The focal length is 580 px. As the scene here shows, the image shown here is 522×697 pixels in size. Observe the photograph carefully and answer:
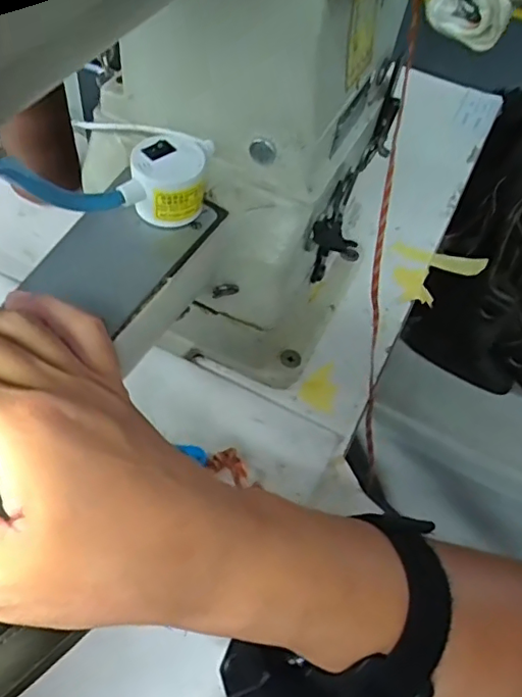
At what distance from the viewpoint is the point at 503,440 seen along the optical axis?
63.9 cm

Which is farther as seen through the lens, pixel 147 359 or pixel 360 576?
pixel 147 359

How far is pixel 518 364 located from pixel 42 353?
529 mm

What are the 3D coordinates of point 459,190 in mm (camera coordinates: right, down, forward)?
(191, -153, 566)

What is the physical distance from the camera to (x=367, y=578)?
22.3cm

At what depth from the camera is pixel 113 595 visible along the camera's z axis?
0.180 m

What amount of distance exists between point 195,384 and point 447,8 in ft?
0.847

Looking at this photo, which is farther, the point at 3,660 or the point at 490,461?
the point at 490,461

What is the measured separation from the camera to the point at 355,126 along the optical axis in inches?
13.97

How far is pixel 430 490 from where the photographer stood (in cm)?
73.8

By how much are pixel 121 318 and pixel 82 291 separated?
0.072 feet

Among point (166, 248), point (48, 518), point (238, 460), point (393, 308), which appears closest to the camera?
point (48, 518)

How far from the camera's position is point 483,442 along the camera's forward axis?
631 millimetres

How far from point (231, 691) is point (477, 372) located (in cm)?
48.5

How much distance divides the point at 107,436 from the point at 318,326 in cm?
28.4

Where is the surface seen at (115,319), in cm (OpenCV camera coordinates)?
(-6.7, -1.3, 26.5)

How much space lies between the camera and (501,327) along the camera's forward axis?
1.892 ft

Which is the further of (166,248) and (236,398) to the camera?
(236,398)

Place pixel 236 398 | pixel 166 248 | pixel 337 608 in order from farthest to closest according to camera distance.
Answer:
pixel 236 398
pixel 166 248
pixel 337 608

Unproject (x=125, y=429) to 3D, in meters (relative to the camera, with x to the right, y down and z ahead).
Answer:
(-0.047, 0.028, 0.201)

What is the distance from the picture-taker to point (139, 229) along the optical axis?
0.293m

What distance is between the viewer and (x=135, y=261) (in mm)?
277

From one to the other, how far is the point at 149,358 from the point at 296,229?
0.142 m
